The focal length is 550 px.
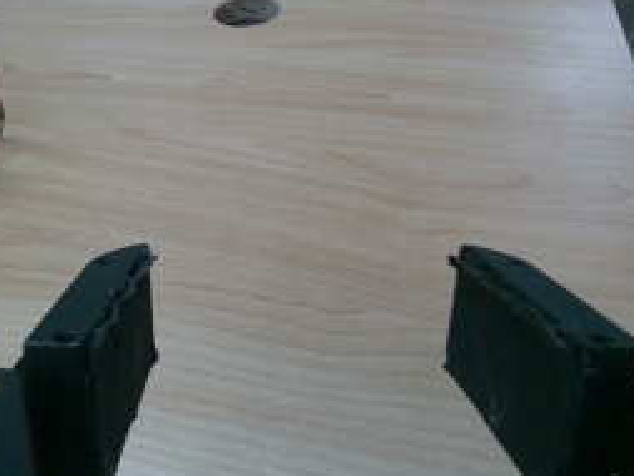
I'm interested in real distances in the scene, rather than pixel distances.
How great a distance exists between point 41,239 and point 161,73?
149mm

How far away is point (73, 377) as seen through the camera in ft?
0.214

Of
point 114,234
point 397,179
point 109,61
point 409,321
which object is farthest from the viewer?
point 109,61

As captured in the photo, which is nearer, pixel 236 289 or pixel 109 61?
pixel 236 289

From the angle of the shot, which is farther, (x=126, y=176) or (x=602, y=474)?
(x=126, y=176)

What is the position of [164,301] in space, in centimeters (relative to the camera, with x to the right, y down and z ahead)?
(-6.3, 2.6, 21.8)

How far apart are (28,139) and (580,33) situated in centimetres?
34.7

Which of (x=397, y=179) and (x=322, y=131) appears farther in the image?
(x=322, y=131)

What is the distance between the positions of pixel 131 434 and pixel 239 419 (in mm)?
37

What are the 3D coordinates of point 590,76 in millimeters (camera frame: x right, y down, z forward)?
(155, -93, 332)

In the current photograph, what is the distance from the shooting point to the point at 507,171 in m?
0.274

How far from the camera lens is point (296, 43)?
36.6 cm

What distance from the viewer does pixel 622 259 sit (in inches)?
9.27

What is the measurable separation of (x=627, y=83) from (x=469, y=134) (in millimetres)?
104

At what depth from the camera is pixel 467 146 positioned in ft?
0.946

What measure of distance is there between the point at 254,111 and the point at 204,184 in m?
0.066

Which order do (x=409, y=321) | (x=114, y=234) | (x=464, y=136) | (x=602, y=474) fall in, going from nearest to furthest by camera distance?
(x=602, y=474) → (x=409, y=321) → (x=114, y=234) → (x=464, y=136)

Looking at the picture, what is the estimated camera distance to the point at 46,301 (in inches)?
8.52

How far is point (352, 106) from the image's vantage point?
31.4cm

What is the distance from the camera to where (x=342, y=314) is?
0.215 m

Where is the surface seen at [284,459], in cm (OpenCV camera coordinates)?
(-1.1, 7.2, 17.5)

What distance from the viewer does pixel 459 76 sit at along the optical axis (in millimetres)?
335

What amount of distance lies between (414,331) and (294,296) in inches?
1.90
